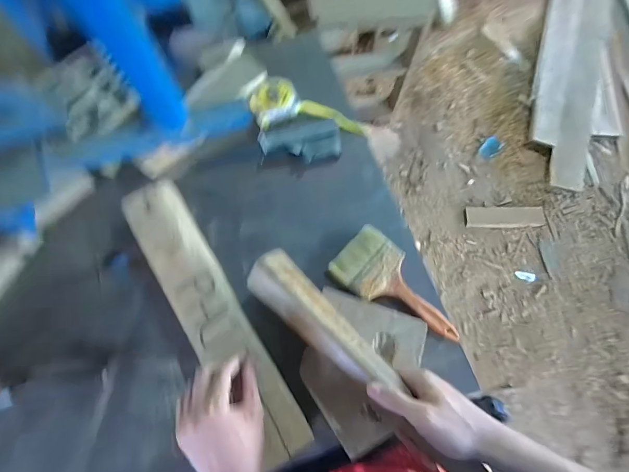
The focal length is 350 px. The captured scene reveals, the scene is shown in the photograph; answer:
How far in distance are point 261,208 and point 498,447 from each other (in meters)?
0.408

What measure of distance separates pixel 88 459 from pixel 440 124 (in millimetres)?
1542

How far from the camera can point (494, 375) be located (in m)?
1.161

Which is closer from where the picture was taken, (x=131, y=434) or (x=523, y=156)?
(x=131, y=434)

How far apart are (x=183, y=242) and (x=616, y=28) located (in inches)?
84.16

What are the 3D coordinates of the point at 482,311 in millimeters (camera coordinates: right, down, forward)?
(592, 266, 1232)

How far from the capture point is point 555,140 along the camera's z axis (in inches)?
55.13

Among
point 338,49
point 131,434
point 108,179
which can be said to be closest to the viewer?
point 131,434

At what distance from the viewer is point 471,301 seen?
1.245 metres

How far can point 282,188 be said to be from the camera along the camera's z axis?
1.774 feet

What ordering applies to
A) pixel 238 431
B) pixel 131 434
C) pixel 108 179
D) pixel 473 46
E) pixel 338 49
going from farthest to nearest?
pixel 473 46
pixel 338 49
pixel 108 179
pixel 131 434
pixel 238 431

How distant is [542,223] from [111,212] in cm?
143.9

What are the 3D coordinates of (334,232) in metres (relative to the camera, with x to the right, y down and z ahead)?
(0.030, -0.006, 0.520)

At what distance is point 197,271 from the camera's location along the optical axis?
46.9 cm

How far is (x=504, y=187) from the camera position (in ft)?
4.598

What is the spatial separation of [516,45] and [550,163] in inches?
23.99

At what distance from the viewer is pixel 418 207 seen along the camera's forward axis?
1.369 meters

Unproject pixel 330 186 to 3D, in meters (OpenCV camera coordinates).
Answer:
(0.025, -0.076, 0.539)

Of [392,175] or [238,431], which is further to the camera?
[392,175]

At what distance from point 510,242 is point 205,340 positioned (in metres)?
1.249

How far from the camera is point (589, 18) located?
1.591m

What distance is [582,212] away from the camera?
136.8cm

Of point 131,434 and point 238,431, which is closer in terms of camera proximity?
point 238,431
